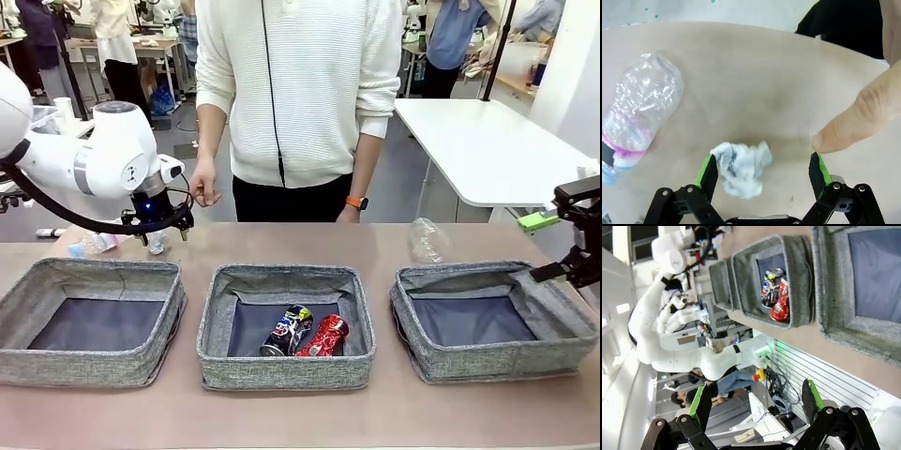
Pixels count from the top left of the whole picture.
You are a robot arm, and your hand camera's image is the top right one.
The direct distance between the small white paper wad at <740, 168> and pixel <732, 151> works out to 0.6 in.
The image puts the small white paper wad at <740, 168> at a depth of 5.5 in.
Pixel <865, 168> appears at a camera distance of 6.6 in.
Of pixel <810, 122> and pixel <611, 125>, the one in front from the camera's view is pixel <611, 125>.
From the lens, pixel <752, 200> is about 6.9 in away.
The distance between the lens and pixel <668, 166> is 6.6 in.
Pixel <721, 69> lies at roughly 5.8 in from the camera.
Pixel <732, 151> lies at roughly 5.5 in from the camera.
